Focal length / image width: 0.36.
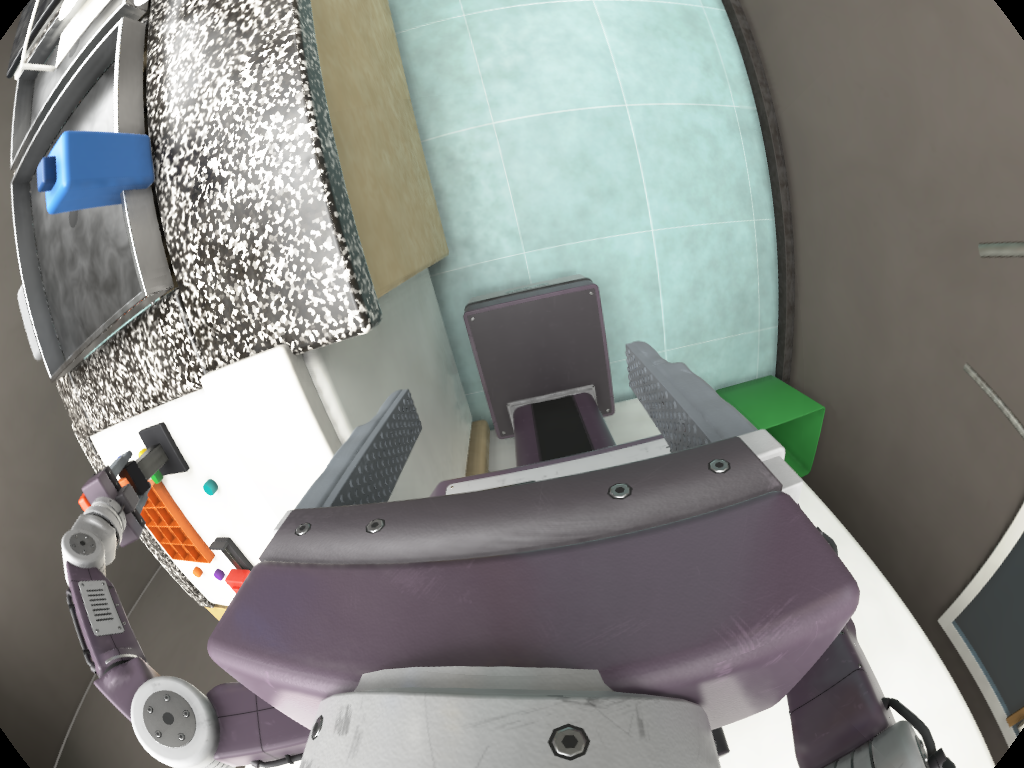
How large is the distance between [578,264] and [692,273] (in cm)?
44.0

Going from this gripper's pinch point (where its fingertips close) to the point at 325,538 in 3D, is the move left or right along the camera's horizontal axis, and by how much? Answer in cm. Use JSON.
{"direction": "left", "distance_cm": 4.4}

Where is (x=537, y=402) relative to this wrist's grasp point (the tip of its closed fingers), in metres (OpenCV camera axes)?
(0.073, 0.054, 0.935)

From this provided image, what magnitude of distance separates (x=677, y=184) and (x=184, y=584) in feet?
6.622

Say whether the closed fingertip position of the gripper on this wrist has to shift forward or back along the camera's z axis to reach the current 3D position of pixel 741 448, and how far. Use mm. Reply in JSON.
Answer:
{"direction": "back", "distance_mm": 120}

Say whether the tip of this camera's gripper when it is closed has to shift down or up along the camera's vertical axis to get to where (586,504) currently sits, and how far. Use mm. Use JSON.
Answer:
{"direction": "down", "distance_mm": 20}

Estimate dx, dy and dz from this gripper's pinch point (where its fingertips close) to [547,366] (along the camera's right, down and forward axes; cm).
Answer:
(10.1, -5.4, 90.8)

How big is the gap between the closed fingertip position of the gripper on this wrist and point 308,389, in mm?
341

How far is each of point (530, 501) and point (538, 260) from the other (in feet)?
3.975

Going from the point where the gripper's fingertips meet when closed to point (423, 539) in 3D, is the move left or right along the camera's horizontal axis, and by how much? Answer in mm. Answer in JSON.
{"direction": "left", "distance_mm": 20}

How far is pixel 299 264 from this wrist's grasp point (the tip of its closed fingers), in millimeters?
316

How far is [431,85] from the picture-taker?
928 mm

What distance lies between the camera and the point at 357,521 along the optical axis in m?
0.073

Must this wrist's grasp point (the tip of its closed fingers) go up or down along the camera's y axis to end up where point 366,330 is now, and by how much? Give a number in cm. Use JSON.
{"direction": "up", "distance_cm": 6.1}

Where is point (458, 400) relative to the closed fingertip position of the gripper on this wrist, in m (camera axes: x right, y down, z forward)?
(-0.181, 0.053, 1.040)

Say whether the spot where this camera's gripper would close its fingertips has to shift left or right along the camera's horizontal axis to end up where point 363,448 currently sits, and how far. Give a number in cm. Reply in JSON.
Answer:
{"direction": "left", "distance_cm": 6.0}

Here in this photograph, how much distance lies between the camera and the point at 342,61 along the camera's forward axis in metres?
0.399

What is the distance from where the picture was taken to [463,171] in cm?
106.4

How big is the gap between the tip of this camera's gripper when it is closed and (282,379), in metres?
0.342

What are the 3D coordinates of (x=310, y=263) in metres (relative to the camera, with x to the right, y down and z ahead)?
(-0.218, -0.131, 0.348)
